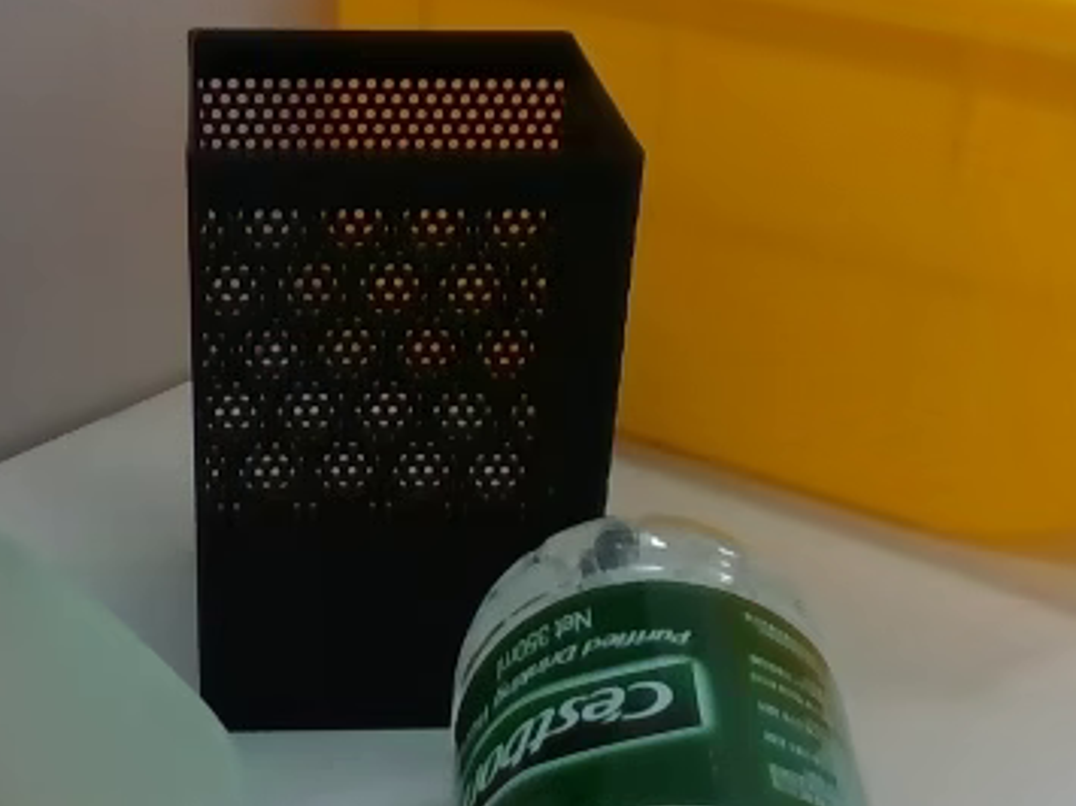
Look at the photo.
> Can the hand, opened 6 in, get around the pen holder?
Yes.
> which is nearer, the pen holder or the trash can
The pen holder.
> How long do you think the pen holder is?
About 5 in.
